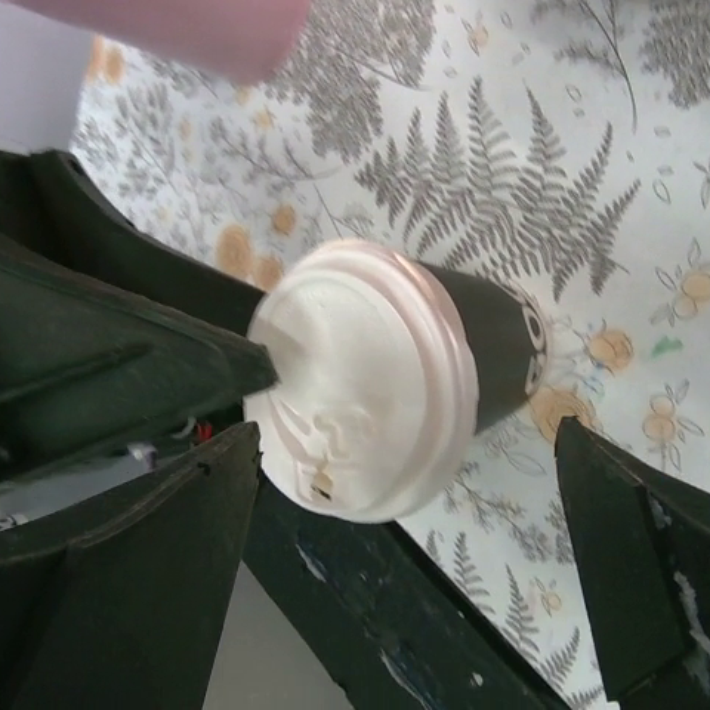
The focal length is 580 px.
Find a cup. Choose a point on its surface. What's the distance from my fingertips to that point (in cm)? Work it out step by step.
Where the fingertips would meet: pixel (407, 436), depth ≈ 14.9 cm
Cup: pixel (401, 355), depth ≈ 16.9 cm
Forward = object depth - fingertip depth = 16.9 - 14.9 = 2.0 cm
Right of the fingertips ≈ -0.2 cm
Down from the fingertips ≈ -2.1 cm
Straight-line distance = sqrt(forward^2 + right^2 + down^2) = sqrt(2.0^2 + (-0.2)^2 + (-2.1)^2) = 2.9 cm
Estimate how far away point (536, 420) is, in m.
0.28
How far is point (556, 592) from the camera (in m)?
0.28
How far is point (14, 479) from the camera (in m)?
0.15
